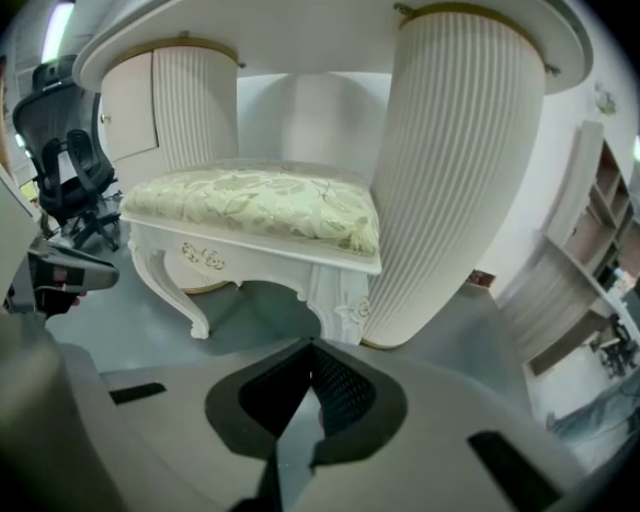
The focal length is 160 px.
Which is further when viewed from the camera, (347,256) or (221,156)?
(221,156)

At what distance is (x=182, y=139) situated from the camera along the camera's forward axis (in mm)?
249

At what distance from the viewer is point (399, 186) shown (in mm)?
242

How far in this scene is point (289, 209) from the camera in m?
0.123

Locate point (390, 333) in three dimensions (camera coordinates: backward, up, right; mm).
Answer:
(-398, -204, 189)

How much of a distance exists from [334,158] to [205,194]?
0.579 meters

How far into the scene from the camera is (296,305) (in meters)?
0.511

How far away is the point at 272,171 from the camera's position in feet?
0.528

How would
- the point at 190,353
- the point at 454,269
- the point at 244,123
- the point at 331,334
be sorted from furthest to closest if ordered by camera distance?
the point at 244,123, the point at 190,353, the point at 454,269, the point at 331,334

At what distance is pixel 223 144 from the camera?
34.0 cm

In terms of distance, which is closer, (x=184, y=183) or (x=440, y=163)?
(x=184, y=183)

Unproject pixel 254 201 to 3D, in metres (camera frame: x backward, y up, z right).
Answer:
(-0.124, 0.045, -0.052)

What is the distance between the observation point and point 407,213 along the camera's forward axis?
0.808 ft

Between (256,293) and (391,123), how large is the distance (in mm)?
567

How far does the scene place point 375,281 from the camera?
337 millimetres

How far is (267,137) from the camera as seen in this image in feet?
1.888

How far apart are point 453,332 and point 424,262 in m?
0.487

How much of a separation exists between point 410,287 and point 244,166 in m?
0.337

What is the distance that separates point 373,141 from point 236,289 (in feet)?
2.332

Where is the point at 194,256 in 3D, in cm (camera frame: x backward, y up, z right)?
(-15.8, 0.1, -14.1)

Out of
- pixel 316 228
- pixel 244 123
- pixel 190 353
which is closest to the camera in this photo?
pixel 316 228

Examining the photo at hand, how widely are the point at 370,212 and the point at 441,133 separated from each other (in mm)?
175

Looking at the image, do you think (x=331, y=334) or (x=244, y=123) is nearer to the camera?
(x=331, y=334)
